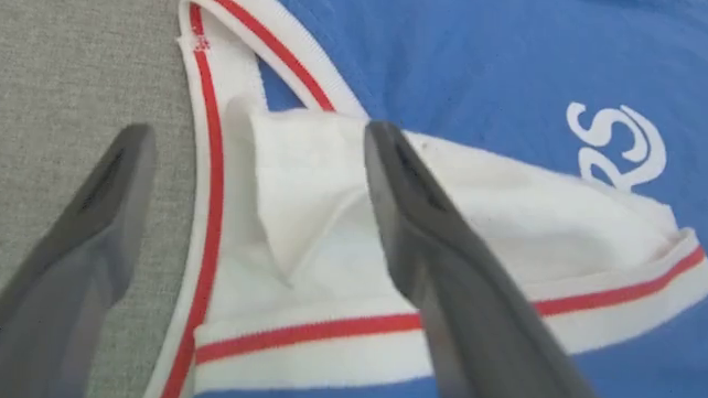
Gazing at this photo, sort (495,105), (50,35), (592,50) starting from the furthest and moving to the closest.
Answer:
1. (592,50)
2. (495,105)
3. (50,35)

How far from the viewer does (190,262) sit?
0.506 ft

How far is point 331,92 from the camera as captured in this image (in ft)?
0.616

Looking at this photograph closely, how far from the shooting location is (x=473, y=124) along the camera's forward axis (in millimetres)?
212

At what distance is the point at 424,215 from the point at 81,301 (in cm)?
5.1

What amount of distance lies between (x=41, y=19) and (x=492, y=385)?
180mm

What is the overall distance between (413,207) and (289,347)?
7.3 centimetres

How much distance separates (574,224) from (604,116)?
0.090m

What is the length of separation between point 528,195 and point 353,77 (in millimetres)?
71

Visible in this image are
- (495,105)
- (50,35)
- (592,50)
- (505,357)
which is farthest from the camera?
(592,50)

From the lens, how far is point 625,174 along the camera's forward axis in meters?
0.226

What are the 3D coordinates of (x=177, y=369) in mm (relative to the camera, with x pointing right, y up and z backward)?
(-46, -45, -143)

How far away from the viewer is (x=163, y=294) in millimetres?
149

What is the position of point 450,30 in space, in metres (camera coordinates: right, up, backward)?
(0.041, 0.072, -0.232)

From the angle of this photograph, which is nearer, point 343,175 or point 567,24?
point 343,175

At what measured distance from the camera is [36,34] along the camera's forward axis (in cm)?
16.4

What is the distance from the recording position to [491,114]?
0.218 m

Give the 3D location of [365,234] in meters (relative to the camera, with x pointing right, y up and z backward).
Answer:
(0.003, -0.010, -0.162)

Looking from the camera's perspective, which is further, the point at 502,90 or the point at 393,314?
the point at 502,90

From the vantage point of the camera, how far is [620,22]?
0.917ft

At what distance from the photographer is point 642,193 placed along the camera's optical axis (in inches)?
8.81

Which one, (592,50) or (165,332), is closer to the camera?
(165,332)

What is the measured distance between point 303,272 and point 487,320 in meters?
0.090
